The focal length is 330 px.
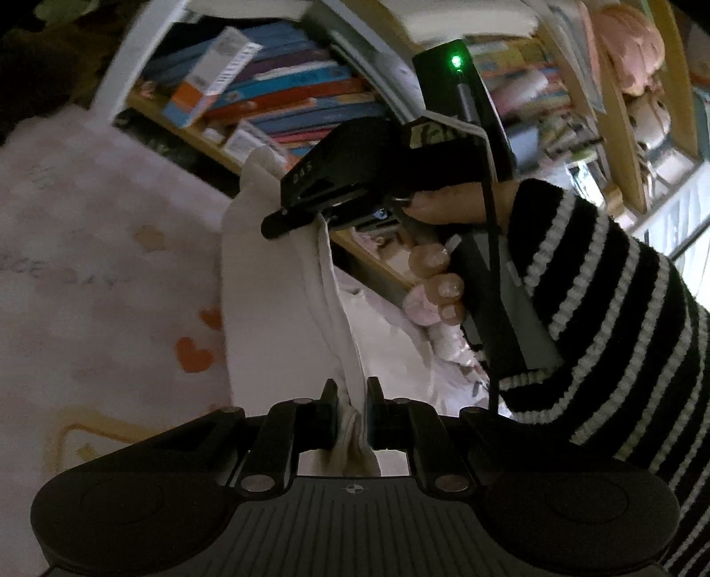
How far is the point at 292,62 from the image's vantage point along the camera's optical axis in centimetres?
35.7

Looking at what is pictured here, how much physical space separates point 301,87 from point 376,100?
0.11 m

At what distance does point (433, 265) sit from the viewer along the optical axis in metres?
0.19

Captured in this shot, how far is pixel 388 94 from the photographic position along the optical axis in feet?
1.23

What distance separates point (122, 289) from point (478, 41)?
0.55m

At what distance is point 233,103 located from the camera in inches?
14.93

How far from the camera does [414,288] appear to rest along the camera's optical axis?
62.1cm

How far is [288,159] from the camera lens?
1.505ft

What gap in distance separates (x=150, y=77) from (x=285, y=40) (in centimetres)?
19.5

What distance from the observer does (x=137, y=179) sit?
1.007 ft

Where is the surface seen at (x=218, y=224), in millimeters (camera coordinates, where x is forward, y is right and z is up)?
(375, -169, 99)

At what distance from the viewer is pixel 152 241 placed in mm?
281

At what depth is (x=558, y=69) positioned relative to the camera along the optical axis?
0.37m

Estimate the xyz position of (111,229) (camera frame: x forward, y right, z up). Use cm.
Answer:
(24.7, -23.5, 7.2)

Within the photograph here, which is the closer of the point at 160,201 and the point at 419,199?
the point at 419,199

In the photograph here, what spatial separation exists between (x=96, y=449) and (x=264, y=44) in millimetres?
482

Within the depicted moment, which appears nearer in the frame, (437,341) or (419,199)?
(419,199)

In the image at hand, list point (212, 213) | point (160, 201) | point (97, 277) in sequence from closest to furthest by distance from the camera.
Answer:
point (97, 277) → point (160, 201) → point (212, 213)

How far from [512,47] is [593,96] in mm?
168

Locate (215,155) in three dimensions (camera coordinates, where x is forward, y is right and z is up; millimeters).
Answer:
(383, -189, 200)

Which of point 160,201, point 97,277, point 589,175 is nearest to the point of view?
point 97,277

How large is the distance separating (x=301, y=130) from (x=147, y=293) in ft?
1.06

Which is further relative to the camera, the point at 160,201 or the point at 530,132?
the point at 530,132
